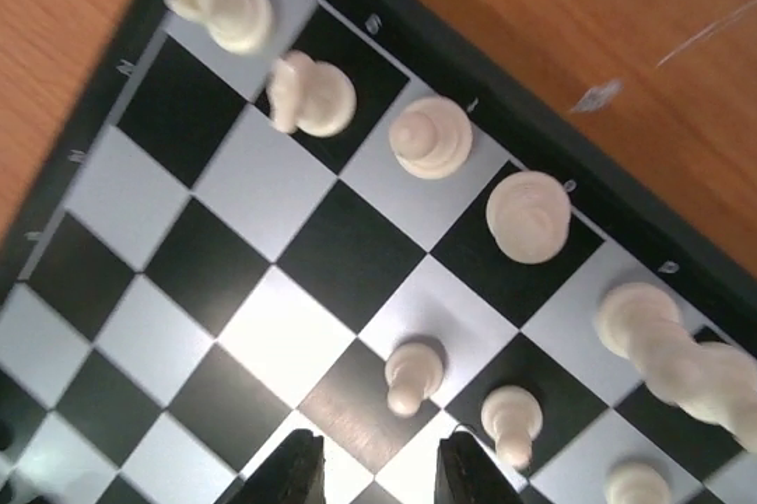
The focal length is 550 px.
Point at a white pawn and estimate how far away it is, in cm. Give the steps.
Location: (510, 410)
Endpoints: (481, 415), (537, 434)
Apparent size = √((537 − 481)² + (434 − 415)²) = 59 px
True size ≈ 1.5 cm
Depth = focal length × true size / apparent size = 550 × 1.5 / 59 = 14.0 cm
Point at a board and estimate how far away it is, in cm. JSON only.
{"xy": [207, 280], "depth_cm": 16.2}
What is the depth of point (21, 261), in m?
0.177
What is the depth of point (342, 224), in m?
0.150
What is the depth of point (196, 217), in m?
0.159
